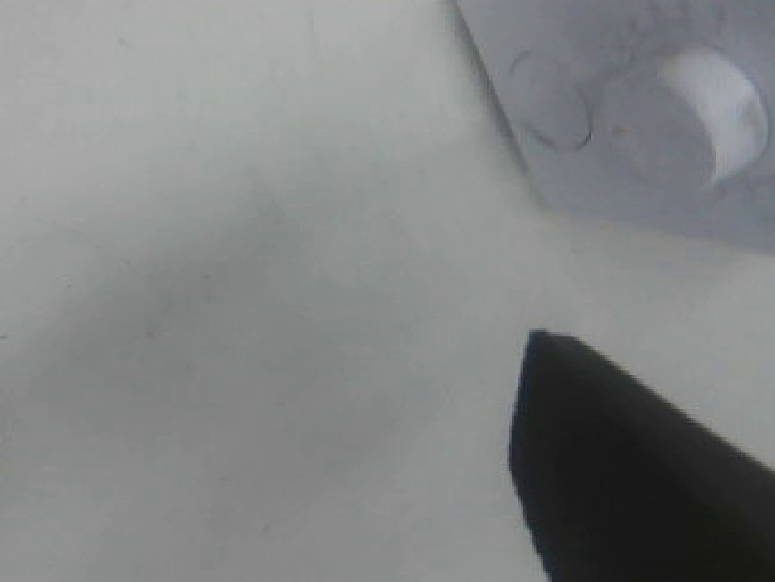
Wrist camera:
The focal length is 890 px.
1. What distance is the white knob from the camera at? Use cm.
approx. 21.5 cm
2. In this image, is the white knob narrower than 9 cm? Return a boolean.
true
